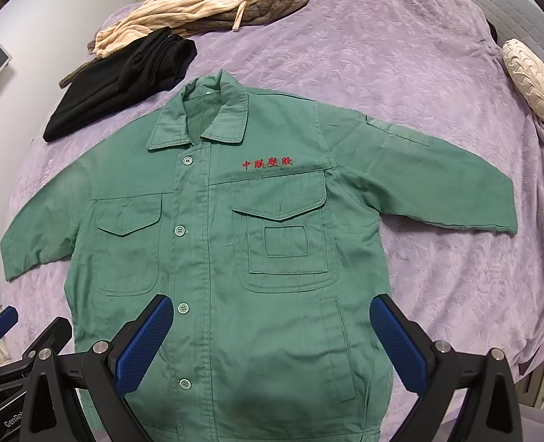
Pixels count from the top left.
Is point (x=396, y=172) nearer the camera than point (x=379, y=271), or is it the reverse?
(1) point (x=396, y=172)
(2) point (x=379, y=271)
2
Is point (x=87, y=125) nearer the camera than point (x=148, y=400), or is it the reverse?
(1) point (x=87, y=125)
(2) point (x=148, y=400)
2
Is point (x=385, y=73) nearer the camera than point (x=226, y=289), or is it the reverse?
(1) point (x=226, y=289)
(2) point (x=385, y=73)
1
Is point (x=334, y=392) more than 0.5 meters from where the picture was taken?
(1) No
(2) Yes
1
how far between point (x=226, y=289) and point (x=148, y=400)
(1) 0.208 meters
(2) 0.135 meters
1
Give an estimate of the distance between point (x=87, y=125) and point (x=379, y=271).
(1) 0.696 meters
(2) 0.395 meters
1
